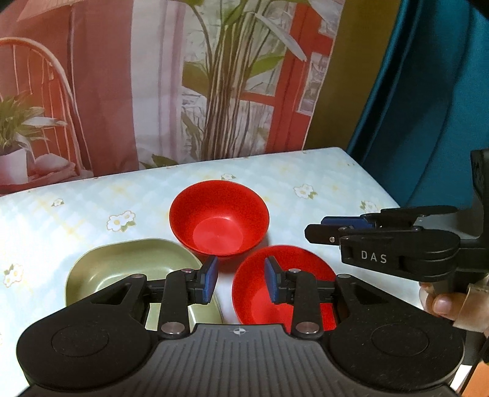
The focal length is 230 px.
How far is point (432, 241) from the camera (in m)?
0.083
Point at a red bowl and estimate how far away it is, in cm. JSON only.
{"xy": [218, 217], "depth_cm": 31.5}
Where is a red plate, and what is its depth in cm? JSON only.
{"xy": [259, 293], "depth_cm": 24.3}
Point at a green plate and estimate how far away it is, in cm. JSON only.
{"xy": [122, 269], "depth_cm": 22.5}
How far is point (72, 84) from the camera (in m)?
0.275
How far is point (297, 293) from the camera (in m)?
0.082
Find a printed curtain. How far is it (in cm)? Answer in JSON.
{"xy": [153, 92], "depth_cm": 35.3}
